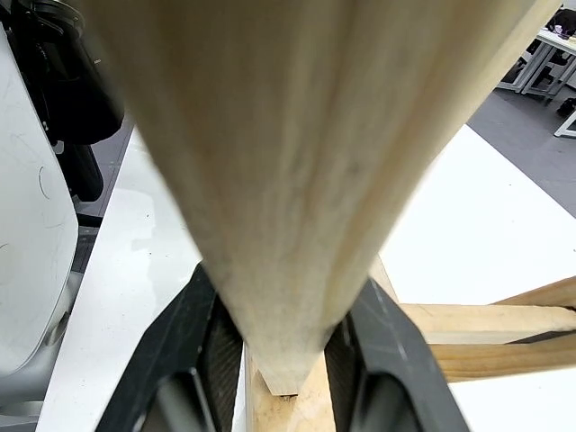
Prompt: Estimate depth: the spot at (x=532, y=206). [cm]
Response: 45.8 cm.

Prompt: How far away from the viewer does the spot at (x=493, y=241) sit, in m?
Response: 0.402 m.

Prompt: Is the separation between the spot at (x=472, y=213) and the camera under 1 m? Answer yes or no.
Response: Yes.

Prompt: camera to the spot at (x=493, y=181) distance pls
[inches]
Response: 19.7 in.

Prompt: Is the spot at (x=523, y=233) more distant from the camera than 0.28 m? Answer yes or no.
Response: Yes.

